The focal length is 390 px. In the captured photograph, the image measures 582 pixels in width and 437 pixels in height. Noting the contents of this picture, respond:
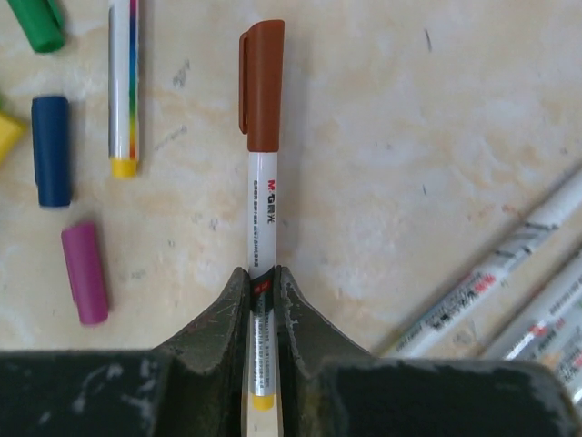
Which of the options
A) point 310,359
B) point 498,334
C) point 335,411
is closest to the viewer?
point 335,411

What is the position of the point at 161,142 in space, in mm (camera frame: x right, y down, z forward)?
(-50, -29, 150)

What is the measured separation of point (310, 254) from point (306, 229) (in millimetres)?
10

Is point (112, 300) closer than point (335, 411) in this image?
No

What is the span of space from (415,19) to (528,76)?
0.155 feet

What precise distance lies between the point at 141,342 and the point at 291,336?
0.351 ft

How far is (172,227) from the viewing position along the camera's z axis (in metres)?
0.156

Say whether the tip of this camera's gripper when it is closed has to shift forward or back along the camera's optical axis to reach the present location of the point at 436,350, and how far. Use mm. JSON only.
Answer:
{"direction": "forward", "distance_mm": 19}

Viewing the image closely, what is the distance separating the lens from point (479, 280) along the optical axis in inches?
6.17

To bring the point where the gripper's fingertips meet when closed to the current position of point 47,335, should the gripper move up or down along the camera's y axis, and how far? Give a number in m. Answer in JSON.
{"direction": "down", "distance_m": 0.029}

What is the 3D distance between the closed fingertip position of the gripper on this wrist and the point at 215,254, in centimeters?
2.4

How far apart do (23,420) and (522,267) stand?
0.572ft

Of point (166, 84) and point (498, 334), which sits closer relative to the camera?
point (166, 84)

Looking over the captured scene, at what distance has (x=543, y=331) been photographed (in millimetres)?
156

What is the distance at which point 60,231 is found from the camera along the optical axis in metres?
0.156

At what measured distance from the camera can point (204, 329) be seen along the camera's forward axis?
0.283 feet

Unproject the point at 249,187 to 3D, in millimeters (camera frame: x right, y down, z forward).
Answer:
(-15, -11, 136)

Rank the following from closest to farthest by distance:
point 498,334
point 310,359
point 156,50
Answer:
point 310,359
point 156,50
point 498,334

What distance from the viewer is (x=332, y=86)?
14.7 centimetres

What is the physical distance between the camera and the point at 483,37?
14.4 cm

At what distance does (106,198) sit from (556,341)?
0.187m

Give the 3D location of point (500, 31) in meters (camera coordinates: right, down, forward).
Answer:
(0.076, -0.067, 0.144)

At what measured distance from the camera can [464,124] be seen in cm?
15.0

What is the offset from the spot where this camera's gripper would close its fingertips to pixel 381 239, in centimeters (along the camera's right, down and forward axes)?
(4.6, -1.3, 1.0)

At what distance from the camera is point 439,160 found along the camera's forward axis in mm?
153

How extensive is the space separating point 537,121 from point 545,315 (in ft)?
0.244

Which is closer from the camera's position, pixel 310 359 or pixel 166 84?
pixel 310 359
